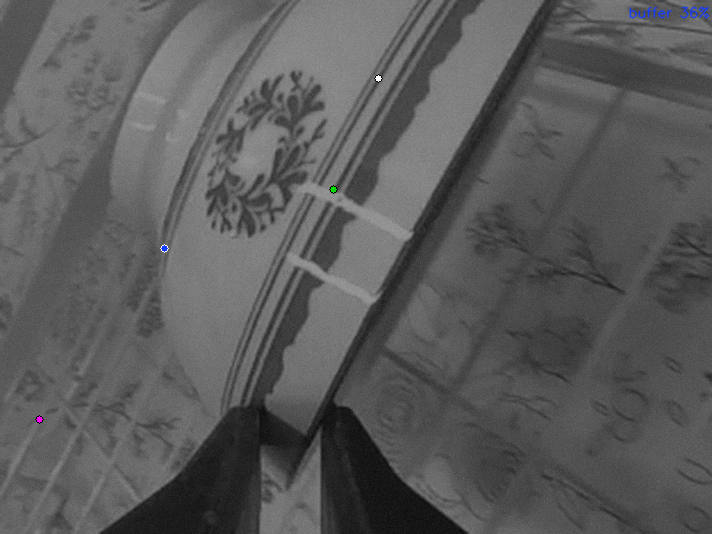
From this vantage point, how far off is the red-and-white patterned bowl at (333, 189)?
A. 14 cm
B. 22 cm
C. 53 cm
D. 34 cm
A. 14 cm
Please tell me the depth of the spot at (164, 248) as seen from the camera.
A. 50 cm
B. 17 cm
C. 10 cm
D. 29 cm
B. 17 cm
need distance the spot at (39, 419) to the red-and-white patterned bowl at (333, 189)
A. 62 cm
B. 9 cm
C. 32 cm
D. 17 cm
C. 32 cm
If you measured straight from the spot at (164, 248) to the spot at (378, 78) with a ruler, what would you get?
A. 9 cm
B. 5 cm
B. 5 cm
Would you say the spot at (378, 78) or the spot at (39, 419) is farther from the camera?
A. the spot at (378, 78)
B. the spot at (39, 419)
B. the spot at (39, 419)
